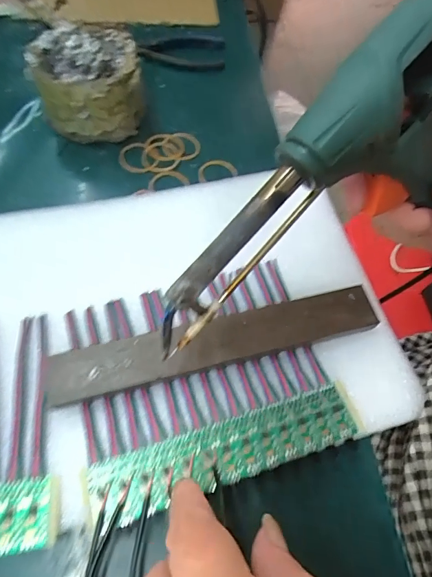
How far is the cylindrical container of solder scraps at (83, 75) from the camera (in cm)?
32.5
